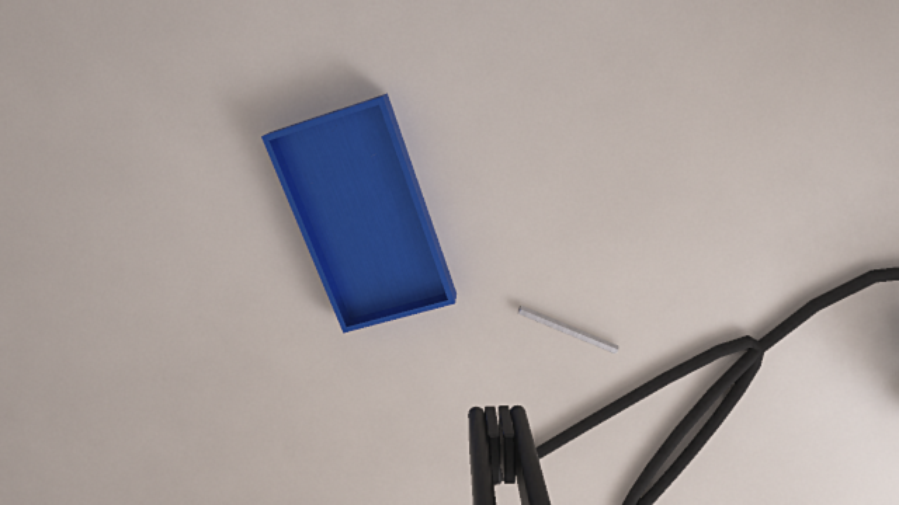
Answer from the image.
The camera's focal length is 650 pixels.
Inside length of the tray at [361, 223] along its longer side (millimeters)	89
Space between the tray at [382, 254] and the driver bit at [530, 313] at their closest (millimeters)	29
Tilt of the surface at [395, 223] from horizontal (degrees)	0
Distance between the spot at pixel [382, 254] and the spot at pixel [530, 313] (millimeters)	72
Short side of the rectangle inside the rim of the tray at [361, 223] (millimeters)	49
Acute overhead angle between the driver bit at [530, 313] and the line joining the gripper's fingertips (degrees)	25
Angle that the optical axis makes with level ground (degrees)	69
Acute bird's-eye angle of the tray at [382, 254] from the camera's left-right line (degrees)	72
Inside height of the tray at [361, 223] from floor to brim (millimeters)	9
